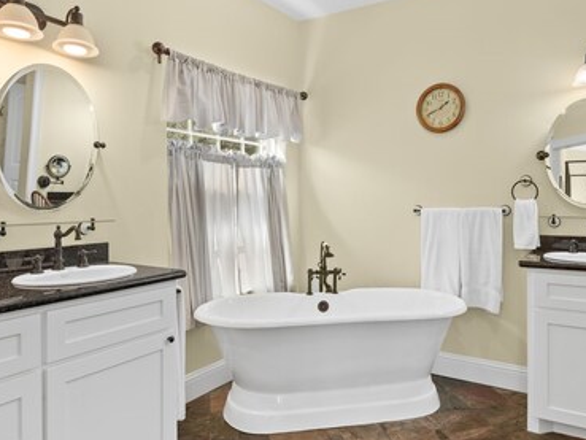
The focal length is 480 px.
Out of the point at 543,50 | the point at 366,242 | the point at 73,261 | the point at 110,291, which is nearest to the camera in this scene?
the point at 110,291

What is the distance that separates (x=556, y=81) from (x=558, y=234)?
100 centimetres

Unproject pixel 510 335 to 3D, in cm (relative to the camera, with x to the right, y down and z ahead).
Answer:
(150, 79, 325)

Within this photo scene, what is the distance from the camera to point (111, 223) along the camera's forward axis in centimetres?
265

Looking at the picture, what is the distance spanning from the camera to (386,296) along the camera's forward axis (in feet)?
11.1

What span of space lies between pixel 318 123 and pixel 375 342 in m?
1.99

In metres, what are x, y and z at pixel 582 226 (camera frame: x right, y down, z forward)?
(1.83, 0.04, 2.94)

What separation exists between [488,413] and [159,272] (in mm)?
2113

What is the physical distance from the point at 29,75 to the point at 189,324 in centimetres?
166

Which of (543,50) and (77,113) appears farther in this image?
(543,50)

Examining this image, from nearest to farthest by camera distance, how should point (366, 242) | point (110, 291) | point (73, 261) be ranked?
point (110, 291)
point (73, 261)
point (366, 242)

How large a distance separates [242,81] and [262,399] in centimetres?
212

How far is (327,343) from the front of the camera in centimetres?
270

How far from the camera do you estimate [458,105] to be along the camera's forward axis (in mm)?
3357

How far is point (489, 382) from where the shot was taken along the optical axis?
3.31 m

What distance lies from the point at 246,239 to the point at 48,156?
4.91 feet

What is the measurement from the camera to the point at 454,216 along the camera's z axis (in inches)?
131

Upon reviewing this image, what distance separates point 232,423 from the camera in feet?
9.04

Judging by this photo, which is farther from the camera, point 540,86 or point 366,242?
point 366,242

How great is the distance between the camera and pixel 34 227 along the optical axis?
231cm

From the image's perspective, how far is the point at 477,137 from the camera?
330cm

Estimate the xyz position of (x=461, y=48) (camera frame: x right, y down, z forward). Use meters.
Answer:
(1.22, -1.25, 3.35)

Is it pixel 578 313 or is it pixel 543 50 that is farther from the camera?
pixel 543 50
